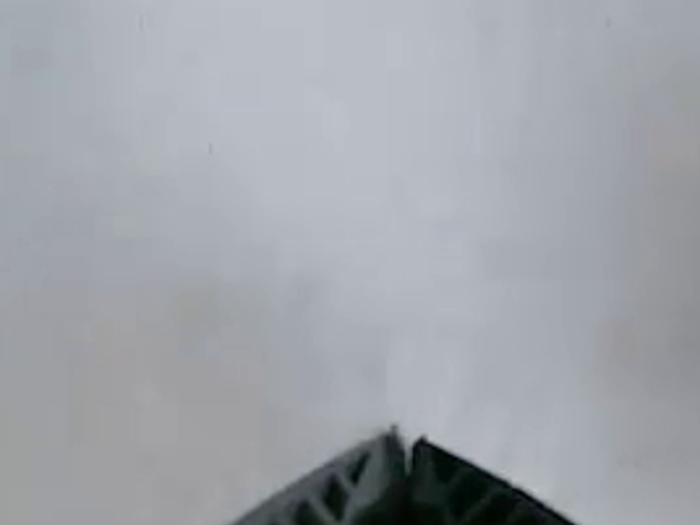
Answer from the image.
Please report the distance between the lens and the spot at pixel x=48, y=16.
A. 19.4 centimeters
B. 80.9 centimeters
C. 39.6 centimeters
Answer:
A
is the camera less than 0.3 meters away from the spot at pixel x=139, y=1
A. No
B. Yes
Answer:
B
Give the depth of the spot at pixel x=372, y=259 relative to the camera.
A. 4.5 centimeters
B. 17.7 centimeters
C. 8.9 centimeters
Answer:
B
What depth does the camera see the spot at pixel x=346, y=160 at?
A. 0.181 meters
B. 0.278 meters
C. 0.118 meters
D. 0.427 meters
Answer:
A
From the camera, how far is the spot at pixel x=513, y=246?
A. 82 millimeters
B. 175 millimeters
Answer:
B
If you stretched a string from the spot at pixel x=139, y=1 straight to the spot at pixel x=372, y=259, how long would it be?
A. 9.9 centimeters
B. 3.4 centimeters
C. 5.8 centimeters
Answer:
C
